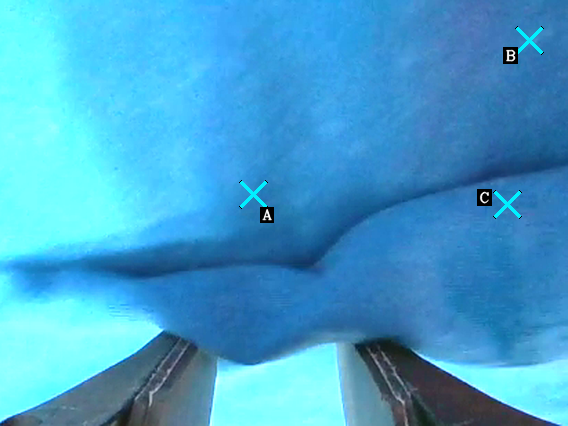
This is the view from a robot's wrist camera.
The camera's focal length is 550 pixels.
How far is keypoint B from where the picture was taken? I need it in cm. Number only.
8.9
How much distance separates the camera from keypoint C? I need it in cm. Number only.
10.5
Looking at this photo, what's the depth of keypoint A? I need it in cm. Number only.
11.3
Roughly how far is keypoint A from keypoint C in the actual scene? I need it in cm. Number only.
5.0
